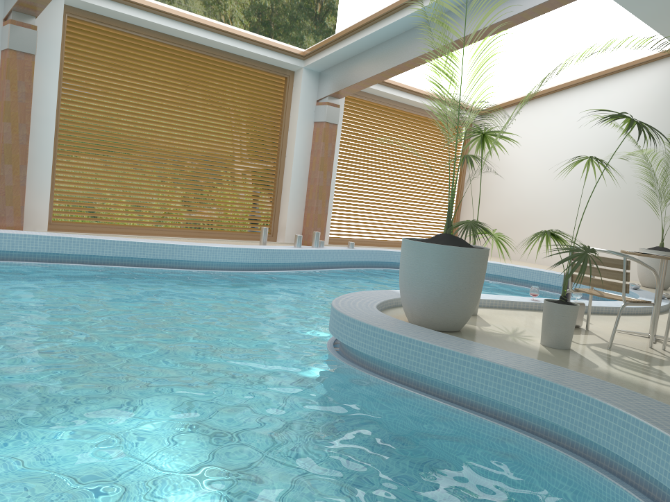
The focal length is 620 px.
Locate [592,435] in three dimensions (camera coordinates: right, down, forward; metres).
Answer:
(1.23, 0.88, 2.92)

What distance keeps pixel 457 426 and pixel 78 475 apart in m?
1.90

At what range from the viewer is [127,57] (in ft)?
29.5

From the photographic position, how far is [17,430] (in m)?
2.64

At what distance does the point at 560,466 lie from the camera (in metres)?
2.91

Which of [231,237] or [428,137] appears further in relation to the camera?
[428,137]

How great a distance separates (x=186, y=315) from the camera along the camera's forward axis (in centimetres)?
529

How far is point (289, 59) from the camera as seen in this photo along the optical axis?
10.4 m

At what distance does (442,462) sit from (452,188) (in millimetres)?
2319

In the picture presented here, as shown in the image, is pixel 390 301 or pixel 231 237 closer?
pixel 390 301

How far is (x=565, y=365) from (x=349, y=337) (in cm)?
142

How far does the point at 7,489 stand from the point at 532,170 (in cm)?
1259

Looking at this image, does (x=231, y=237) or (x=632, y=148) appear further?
(x=632, y=148)

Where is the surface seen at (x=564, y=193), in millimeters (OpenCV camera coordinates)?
(4742, -1196, 12684)

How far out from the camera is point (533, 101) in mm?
13263

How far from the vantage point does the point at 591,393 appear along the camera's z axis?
3.00 metres

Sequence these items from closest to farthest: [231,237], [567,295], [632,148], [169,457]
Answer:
[169,457]
[567,295]
[231,237]
[632,148]

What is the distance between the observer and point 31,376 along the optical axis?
332 cm

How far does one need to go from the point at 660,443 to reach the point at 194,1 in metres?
18.9

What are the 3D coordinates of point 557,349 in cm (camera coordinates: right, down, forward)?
(159, 70, 438)

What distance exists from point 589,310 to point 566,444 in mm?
2420

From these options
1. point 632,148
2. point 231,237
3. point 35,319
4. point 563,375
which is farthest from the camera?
point 632,148

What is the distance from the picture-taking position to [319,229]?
431 inches
